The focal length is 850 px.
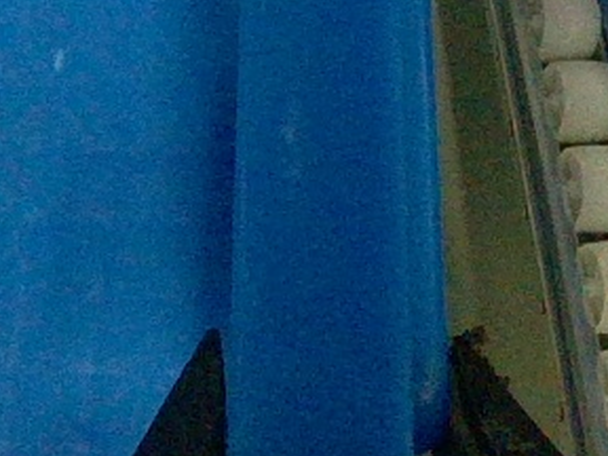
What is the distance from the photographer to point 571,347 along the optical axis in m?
0.286

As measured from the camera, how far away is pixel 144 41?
24.6cm

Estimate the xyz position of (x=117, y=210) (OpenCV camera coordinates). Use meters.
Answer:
(-0.053, -0.005, 0.235)

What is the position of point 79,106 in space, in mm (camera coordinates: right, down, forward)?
(-66, -36, 243)

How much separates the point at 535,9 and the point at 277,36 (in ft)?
0.914

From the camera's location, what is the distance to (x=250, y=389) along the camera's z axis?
0.075m

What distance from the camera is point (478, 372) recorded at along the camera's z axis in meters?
0.088

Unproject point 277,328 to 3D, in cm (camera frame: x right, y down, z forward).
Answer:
(-0.2, 0.9, 7.5)

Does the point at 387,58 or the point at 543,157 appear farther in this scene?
the point at 543,157

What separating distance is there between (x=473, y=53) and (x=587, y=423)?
0.488 ft

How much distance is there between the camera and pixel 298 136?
76mm

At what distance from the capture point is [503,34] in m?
0.343

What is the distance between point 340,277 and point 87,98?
18.6 centimetres

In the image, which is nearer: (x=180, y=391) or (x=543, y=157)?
(x=180, y=391)

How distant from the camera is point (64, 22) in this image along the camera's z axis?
9.79 inches

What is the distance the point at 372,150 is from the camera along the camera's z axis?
7.6 centimetres

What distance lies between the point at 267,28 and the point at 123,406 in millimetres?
163

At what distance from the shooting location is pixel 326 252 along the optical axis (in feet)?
0.247
